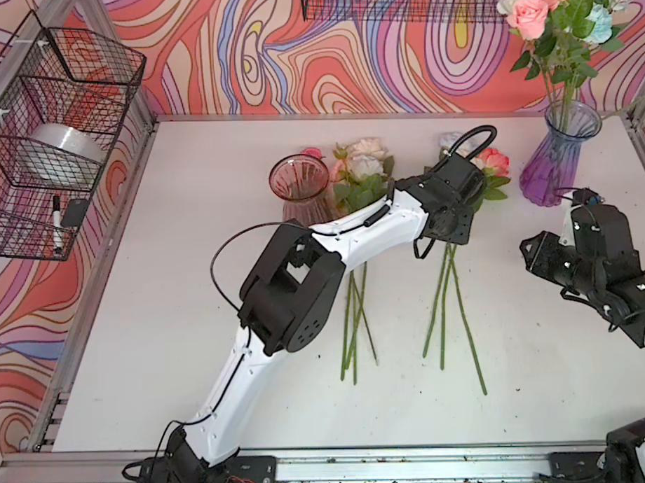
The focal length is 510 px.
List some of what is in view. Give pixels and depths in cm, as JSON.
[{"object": "silver tape roll", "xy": [56, 142], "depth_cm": 75.1}]
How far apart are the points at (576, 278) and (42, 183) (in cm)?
77.6
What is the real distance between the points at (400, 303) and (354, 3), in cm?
59.9
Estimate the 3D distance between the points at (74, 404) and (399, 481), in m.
0.531
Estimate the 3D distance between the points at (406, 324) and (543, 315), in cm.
25.2
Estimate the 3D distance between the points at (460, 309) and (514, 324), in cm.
9.6
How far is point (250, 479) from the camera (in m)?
0.746
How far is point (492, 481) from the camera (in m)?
0.764
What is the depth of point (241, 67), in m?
1.172
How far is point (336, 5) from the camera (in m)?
1.061
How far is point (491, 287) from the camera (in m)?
0.955
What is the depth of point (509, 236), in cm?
101.9
